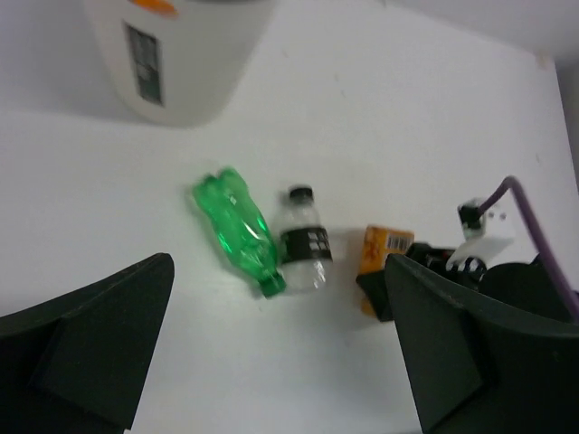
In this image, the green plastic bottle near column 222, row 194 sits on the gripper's left.
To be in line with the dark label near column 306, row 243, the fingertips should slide 2.3cm to the right.
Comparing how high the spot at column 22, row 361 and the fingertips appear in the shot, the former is lower.
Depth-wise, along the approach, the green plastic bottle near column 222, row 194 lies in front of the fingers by 20.0cm.
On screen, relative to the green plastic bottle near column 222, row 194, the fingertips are lower.
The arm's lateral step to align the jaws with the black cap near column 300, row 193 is 1.7cm to the right.
